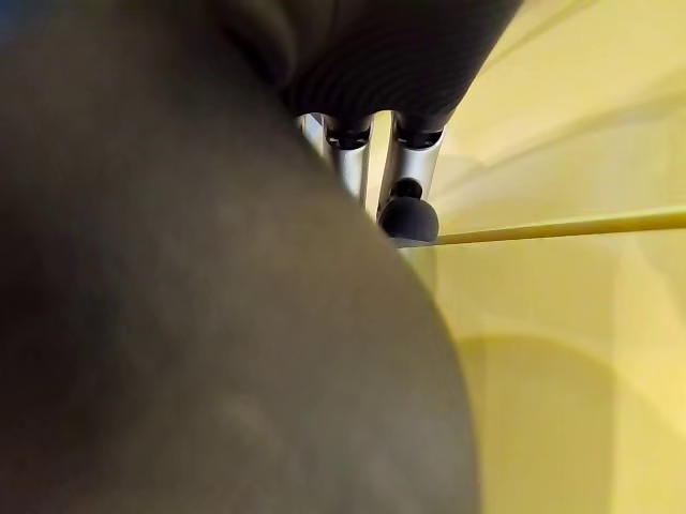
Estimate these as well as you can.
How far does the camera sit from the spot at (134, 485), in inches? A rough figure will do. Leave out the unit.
2
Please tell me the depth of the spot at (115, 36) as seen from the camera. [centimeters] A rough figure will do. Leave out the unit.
5
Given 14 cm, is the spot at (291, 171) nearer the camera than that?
yes
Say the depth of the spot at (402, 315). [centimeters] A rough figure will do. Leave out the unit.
7
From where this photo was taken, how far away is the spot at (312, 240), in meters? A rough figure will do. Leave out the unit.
0.06
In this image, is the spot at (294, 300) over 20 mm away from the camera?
yes
